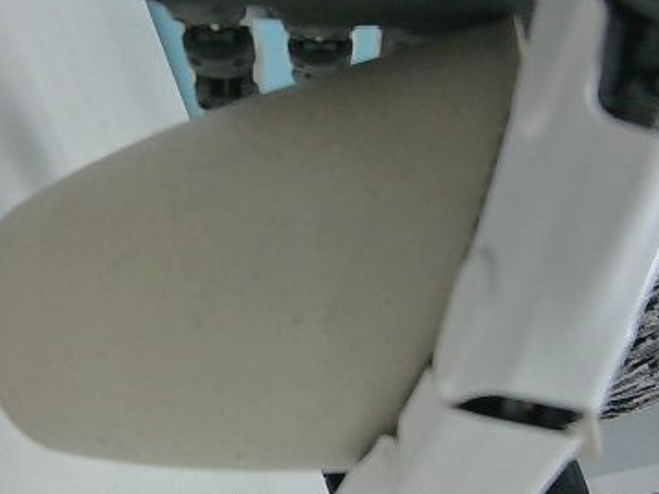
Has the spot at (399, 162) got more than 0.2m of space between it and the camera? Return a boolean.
false

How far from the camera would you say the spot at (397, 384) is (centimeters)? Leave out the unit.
10.9

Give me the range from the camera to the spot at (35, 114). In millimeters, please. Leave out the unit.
301

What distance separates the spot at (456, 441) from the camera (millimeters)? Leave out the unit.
94

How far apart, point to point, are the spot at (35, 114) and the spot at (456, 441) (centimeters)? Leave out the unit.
24.9

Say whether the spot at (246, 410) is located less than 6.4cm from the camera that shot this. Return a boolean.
false

